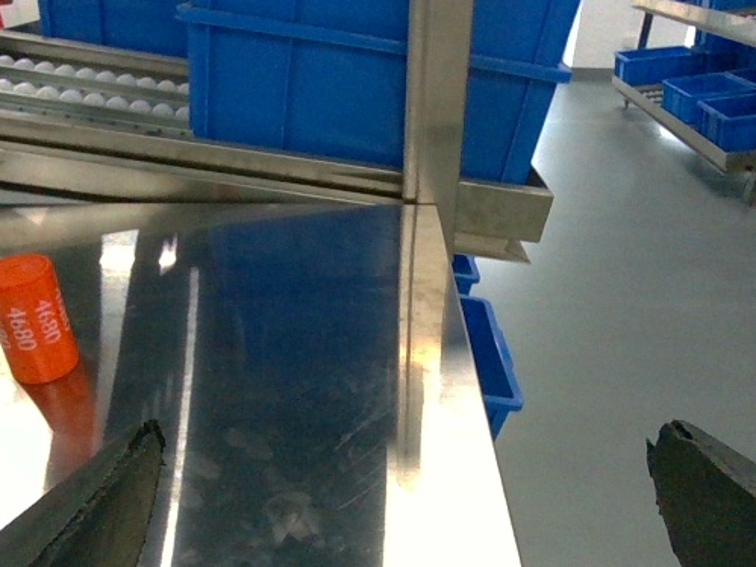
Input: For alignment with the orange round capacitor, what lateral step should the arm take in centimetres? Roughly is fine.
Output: left by 23 centimeters
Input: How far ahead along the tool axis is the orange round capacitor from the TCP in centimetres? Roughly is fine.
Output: 27 centimeters
